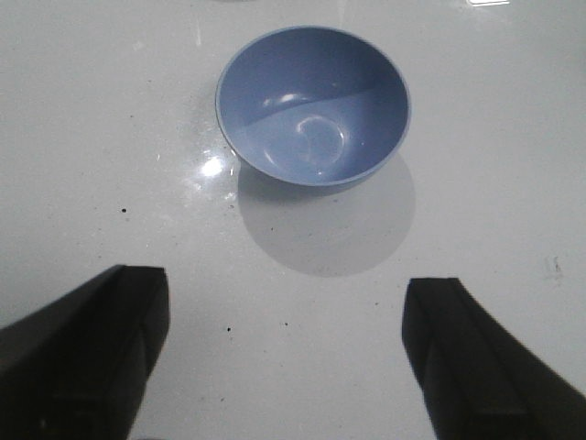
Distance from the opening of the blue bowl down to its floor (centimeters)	5.6
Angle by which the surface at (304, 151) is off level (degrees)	2
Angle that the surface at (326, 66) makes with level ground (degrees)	66
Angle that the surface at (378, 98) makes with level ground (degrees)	66
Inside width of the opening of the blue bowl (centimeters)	12.8
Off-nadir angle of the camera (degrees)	24
